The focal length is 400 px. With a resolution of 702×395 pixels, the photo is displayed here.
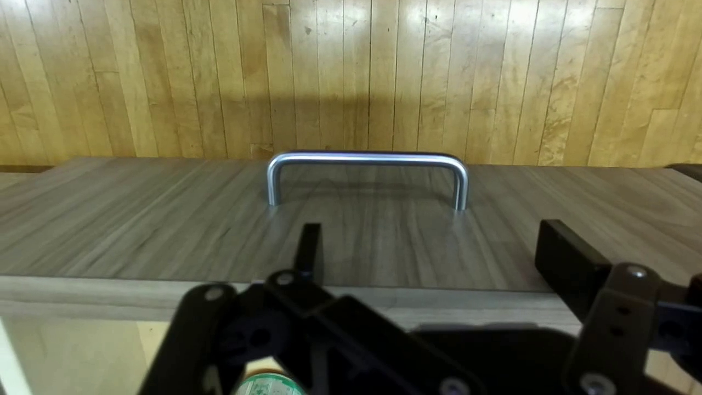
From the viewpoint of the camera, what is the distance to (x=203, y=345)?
0.089 m

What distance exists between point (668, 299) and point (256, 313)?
0.115 metres

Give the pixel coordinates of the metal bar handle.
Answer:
[367,159]

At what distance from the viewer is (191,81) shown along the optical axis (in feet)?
3.082

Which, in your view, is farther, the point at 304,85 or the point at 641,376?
the point at 304,85

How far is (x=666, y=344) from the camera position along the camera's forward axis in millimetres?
115

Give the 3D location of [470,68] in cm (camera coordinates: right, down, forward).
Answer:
(26.4, -29.3, 91.2)

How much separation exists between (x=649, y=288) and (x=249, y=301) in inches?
4.35

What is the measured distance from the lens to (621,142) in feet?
3.115

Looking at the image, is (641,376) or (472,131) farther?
(472,131)

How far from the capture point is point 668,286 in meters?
0.117

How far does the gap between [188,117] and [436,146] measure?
23.79 inches

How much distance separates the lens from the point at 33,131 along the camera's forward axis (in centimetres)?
98.0

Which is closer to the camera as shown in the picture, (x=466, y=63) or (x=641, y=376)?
(x=641, y=376)

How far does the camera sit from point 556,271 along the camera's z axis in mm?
146

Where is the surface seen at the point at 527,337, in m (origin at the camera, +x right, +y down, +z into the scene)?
(0.041, 0.033, 0.094)

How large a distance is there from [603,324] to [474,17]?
0.911 metres

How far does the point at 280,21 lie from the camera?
0.890 metres
